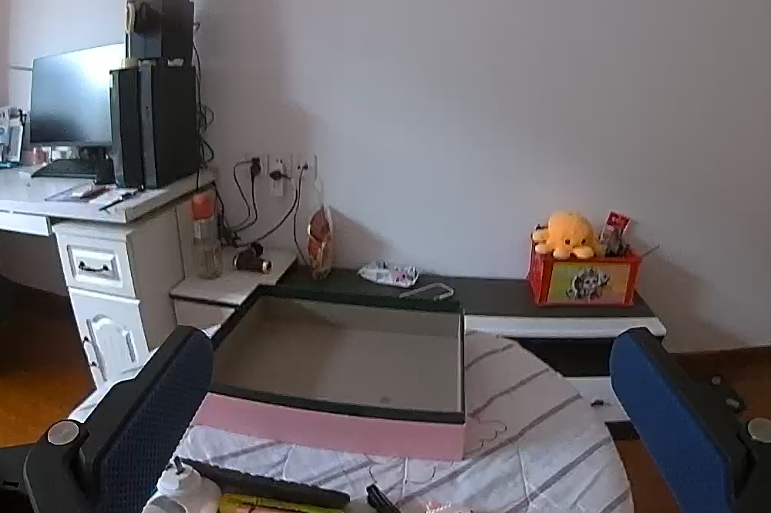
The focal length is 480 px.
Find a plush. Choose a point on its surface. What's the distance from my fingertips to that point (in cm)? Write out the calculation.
Where the fingertips would meet: pixel (411, 327), depth ≈ 12.9 cm
Plush: pixel (565, 237), depth ≈ 133.2 cm
Ahead = object depth − fingertip depth = 133.2 − 12.9 = 120.3 cm
Right of the fingertips ≈ 45.8 cm
Down from the fingertips ≈ 8.3 cm
Total distance = √(ahead² + right² + down²) = √(120.3² + 45.8² + 8.3²) = 129.0 cm
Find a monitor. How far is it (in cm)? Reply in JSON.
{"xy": [69, 112], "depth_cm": 141.7}
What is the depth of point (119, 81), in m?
1.179
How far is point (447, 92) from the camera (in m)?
1.463
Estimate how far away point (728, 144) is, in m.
1.406
